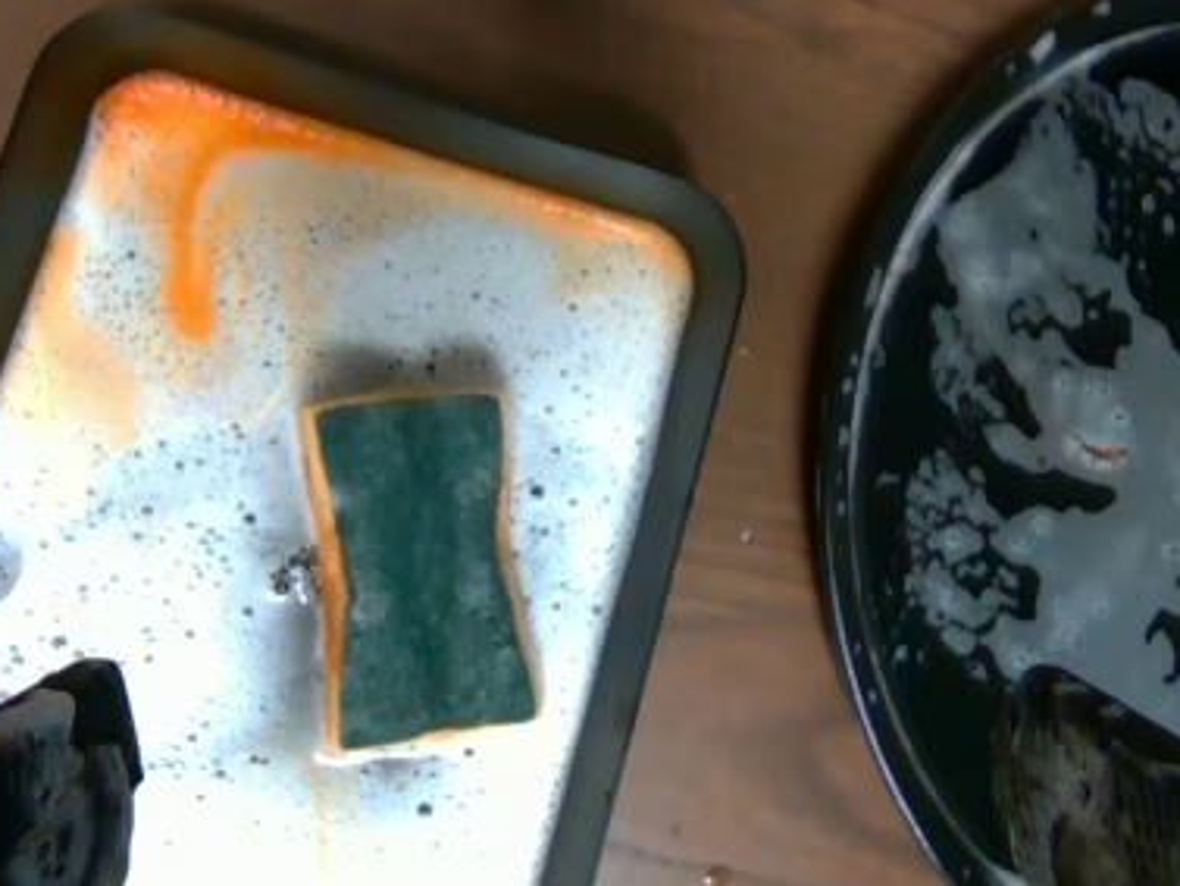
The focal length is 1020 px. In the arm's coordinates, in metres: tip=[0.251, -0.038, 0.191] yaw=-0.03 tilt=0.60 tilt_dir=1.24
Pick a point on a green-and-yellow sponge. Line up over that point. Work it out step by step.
Green-and-yellow sponge: pixel (417, 571)
Where the gripper would land: (432, 562)
Error right in the picture ≈ -0.003 m
Error up in the picture ≈ -0.002 m
Picture right, in the arm's axes = (cos(yaw), sin(yaw)) = (cos(-0.03), sin(-0.03)) = (1.000, -0.030)
Picture up, in the arm's axes = (-sin(yaw), cos(yaw)) = (0.030, 1.000)
Move = error right · picture right + error up · picture up = -0.003 · (1.000, -0.030) + (-0.002) · (0.030, 1.000) = (-0.003, -0.002) m
Goal = tip + move = (0.251, -0.038) + (-0.003, -0.002) = (0.248, -0.040) m
Distance to move = √((-0.003)² + (-0.002)²) = 0.004 m
Lined up before the move (within 0.02 m)? 0.004 < 0.02, so yes
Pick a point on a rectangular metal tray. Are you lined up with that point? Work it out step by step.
Rectangular metal tray: pixel (29, 139)
Where the gripper would land: (432, 562)
Error right in the picture ≈ -0.106 m
Error up in the picture ≈ 0.108 m
Picture right, in the arm's axes = (cos(yaw), sin(yaw)) = (cos(-0.03), sin(-0.03)) = (1.000, -0.030)
Picture up, in the arm's axes = (-sin(yaw), cos(yaw)) = (0.030, 1.000)
Move = error right · picture right + error up · picture up = -0.106 · (1.000, -0.030) + 0.108 · (0.030, 1.000) = (-0.103, 0.111) m
Goal = tip + move = (0.251, -0.038) + (-0.103, 0.111) = (0.148, 0.073) m
Distance to move = √((-0.103)² + 0.111²) = 0.151 m
Lined up (within 0.02 m)? 0.151 ≥ 0.02, so no
